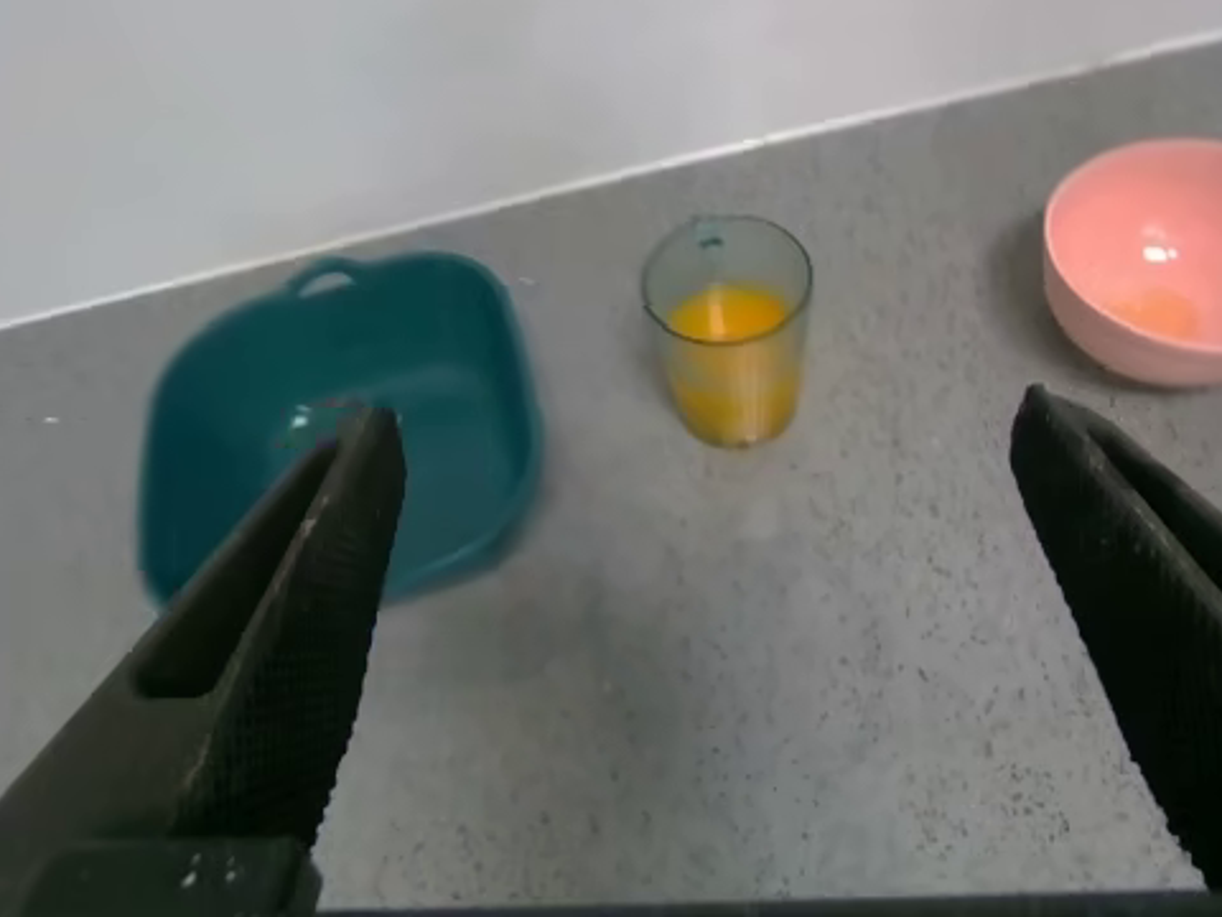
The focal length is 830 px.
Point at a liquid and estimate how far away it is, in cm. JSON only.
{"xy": [731, 380], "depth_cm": 40.8}
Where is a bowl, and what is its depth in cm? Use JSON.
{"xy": [1207, 253], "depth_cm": 46.2}
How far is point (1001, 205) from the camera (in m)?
0.54
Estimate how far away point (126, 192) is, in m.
0.56
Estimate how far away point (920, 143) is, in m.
0.58
